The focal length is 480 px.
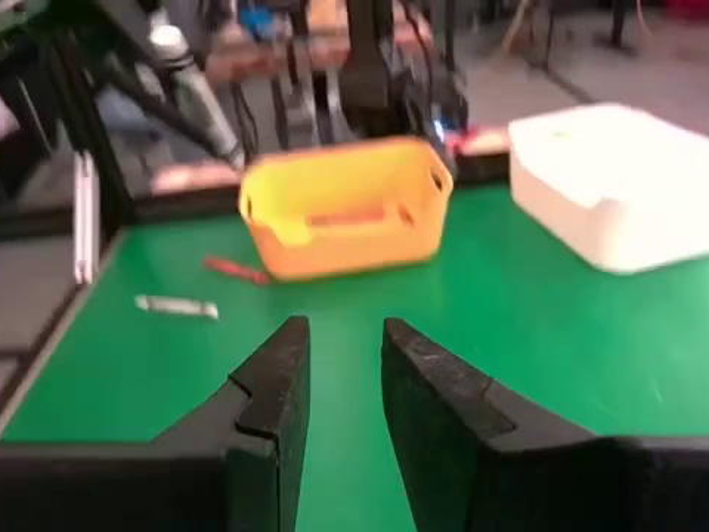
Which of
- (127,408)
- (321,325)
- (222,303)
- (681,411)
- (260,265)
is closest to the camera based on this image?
(681,411)

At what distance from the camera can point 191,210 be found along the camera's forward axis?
0.616 m

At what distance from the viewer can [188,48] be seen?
0.178m

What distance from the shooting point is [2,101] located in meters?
2.514

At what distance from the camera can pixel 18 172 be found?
2764 millimetres

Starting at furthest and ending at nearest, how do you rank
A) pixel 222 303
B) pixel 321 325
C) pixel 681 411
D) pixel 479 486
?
pixel 222 303 → pixel 321 325 → pixel 681 411 → pixel 479 486

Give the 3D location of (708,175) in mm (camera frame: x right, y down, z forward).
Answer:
(326, -84, 472)

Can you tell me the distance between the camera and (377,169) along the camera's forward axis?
1.832 ft

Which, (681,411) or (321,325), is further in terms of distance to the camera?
(321,325)

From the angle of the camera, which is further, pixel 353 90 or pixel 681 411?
pixel 353 90

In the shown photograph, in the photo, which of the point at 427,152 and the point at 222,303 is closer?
the point at 222,303

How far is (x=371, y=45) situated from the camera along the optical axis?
514mm

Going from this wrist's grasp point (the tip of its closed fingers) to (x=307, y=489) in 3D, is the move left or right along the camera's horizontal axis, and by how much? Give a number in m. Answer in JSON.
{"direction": "left", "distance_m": 0.030}

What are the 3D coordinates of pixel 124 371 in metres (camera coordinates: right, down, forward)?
(-0.199, 0.092, 0.398)

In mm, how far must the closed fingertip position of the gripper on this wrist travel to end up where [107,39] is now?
190

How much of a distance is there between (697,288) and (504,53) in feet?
14.231

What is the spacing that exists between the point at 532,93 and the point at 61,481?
3.812 meters

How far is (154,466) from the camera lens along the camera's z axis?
33 millimetres

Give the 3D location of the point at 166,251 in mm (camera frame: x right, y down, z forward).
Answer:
(-227, -17, 560)

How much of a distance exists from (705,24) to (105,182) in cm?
531.4

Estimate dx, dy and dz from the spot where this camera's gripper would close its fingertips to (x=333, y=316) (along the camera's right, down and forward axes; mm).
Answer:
(-21, 29, 330)

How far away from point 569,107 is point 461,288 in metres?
3.124

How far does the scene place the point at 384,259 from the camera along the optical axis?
0.482m

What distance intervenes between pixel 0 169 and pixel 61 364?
291.4 cm

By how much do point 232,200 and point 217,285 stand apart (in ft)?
0.573

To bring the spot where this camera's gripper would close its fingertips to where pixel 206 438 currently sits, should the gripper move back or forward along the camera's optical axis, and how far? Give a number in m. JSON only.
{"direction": "back", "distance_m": 0.053}

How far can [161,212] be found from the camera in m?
0.617
